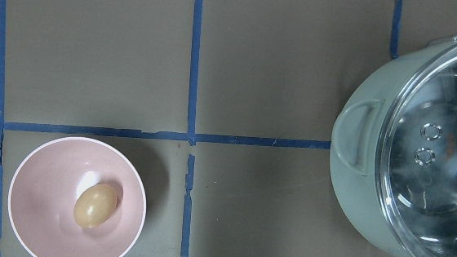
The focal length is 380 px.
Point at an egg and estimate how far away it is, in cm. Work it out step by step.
Location: (95, 206)
Endpoints: (77, 223), (113, 187)
Span in the image = √((113 − 77)² + (223 − 187)²) = 51 px
Real span ≈ 5.8 cm
Depth = focal length × real span ÷ span in the image = 380 × 5.8 ÷ 51 = 43.2 cm
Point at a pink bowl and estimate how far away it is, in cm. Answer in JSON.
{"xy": [64, 166], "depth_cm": 46.0}
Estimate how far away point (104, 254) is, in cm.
44.0
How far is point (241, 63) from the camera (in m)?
0.465
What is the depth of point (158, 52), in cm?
46.3
